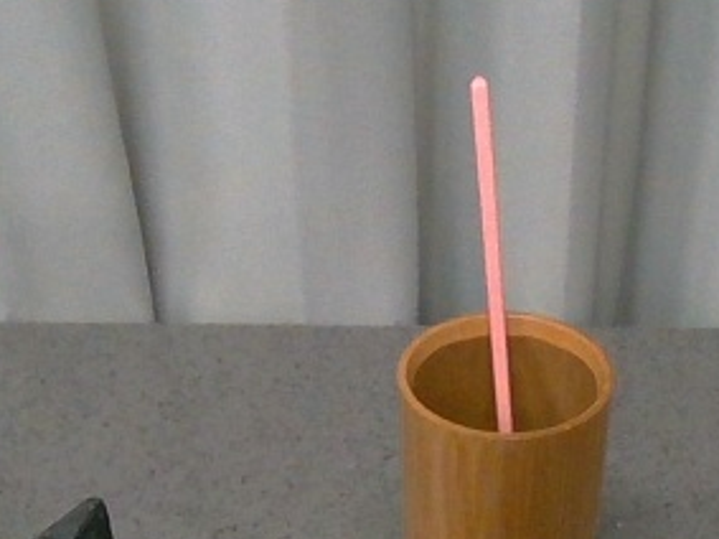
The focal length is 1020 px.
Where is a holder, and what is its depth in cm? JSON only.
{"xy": [501, 497], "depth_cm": 36.3}
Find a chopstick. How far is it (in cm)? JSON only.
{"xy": [489, 245], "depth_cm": 41.0}
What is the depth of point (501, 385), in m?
0.409
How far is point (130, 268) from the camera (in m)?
0.643
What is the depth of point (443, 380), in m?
0.410
